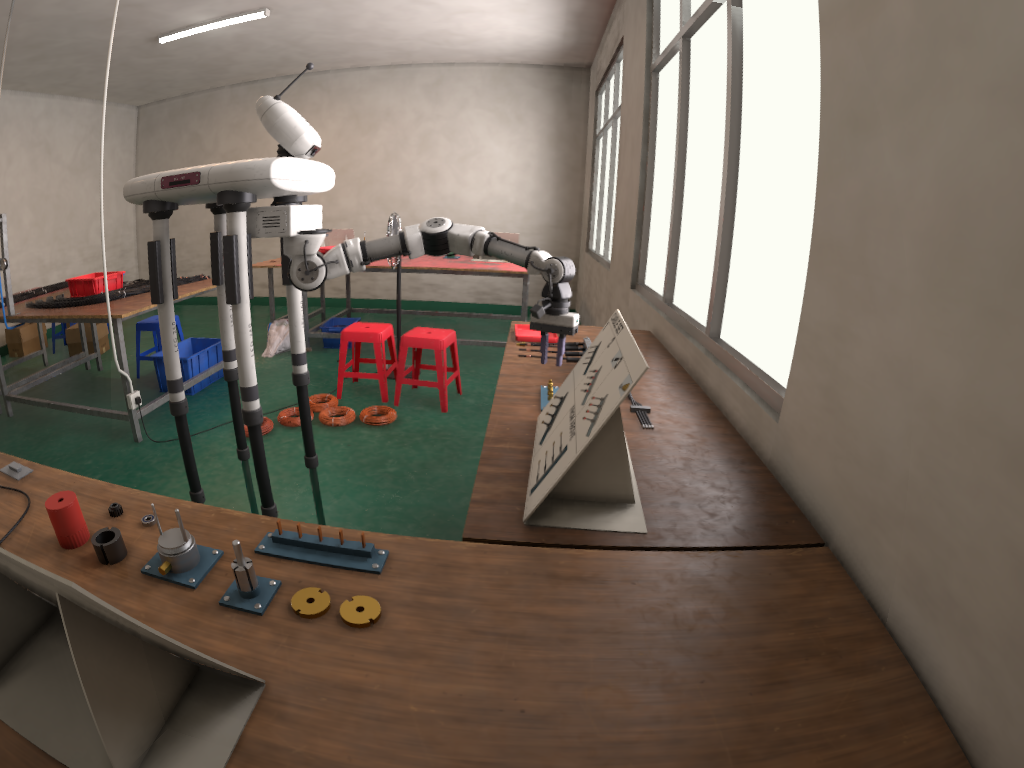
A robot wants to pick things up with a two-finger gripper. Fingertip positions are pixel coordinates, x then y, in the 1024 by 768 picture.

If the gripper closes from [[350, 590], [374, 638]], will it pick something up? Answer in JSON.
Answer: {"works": true}

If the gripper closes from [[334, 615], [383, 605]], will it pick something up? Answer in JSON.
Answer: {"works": true}

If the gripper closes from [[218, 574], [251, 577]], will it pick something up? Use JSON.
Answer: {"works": false, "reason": "misses"}

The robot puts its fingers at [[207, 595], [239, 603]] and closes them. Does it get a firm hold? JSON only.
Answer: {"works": false, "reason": "misses"}

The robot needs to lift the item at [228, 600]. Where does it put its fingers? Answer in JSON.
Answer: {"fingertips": [[224, 557], [260, 564]]}

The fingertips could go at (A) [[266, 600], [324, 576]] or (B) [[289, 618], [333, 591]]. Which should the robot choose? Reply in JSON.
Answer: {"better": "B", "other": "misses"}

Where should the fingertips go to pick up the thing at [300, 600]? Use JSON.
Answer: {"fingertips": [[283, 609], [338, 598]]}

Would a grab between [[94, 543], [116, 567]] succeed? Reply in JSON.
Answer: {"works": true}

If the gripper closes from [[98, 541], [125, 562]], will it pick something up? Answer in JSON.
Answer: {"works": true}

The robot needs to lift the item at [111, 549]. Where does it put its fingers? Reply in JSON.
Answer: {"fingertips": [[92, 559], [131, 544]]}

